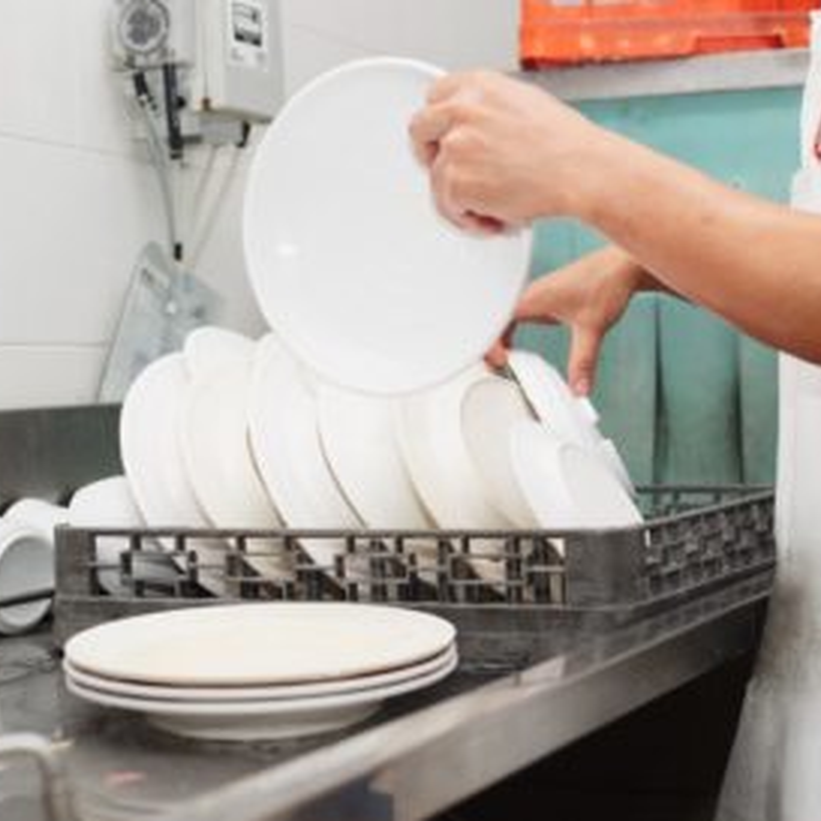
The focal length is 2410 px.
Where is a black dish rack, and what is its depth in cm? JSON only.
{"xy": [446, 572], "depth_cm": 167.5}
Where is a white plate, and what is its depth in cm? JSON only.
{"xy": [260, 645], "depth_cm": 149.0}
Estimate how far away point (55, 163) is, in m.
2.22
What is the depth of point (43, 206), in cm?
219.8
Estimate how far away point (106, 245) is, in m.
2.29
